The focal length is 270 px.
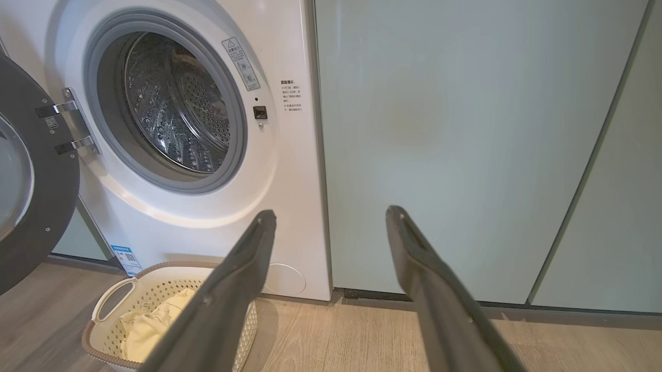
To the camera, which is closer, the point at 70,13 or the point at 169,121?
the point at 70,13

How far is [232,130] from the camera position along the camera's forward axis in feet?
1.571

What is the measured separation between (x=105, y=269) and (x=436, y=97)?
106.0 centimetres

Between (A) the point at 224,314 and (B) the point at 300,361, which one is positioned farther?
(B) the point at 300,361

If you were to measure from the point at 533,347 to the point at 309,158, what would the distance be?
24.44 inches

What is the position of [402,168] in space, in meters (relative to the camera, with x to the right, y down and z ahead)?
(0.118, -0.029, 0.447)

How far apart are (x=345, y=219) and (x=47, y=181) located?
1.821 feet

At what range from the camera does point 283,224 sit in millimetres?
551

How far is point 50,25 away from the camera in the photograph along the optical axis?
42.5cm

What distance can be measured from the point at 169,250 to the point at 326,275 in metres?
0.394

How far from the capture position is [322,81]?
15.61 inches

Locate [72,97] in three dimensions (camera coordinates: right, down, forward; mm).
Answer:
(-501, -171, 502)

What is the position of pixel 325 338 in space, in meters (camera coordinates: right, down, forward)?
(-0.012, 0.339, 0.601)

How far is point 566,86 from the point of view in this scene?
0.352 meters

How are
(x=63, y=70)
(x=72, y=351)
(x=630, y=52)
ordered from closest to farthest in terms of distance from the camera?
(x=630, y=52)
(x=63, y=70)
(x=72, y=351)

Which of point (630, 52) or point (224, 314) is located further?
point (630, 52)

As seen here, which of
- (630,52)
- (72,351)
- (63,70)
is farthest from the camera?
(72,351)

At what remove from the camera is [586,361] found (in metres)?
0.524

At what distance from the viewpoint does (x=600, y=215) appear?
1.426 feet

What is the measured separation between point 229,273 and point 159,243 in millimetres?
707

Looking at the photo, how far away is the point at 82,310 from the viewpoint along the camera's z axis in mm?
709

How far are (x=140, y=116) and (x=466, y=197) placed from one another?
68.0 centimetres

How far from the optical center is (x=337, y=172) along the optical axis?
470 millimetres
